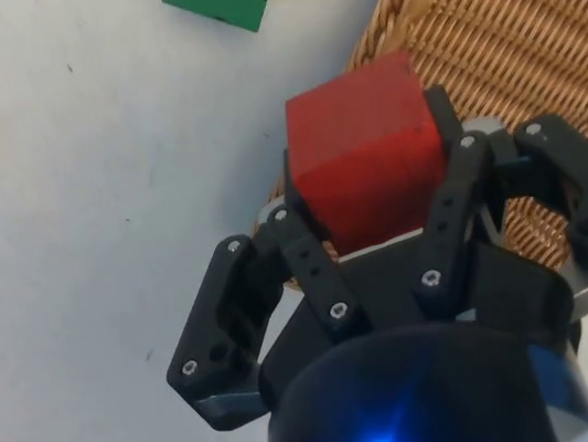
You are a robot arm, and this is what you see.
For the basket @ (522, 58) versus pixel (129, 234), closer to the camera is the basket @ (522, 58).
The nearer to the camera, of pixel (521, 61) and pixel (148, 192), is pixel (521, 61).
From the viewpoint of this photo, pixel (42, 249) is 47.6 centimetres away.
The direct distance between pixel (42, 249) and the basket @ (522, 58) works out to 34.0 centimetres.
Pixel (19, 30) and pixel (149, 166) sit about 11.0 centimetres from each other.
